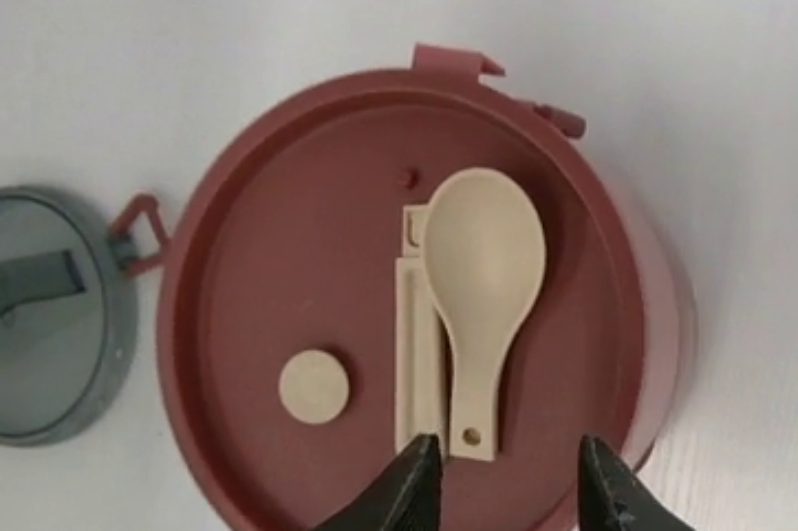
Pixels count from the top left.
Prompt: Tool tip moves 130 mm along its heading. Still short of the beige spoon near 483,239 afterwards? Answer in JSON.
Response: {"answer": false}

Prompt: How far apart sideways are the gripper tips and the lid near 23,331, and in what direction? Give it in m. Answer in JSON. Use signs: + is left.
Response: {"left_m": 0.265}

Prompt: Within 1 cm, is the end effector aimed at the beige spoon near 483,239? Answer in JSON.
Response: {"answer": false}

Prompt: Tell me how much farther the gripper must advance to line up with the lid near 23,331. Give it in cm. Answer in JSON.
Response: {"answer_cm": 21.6}

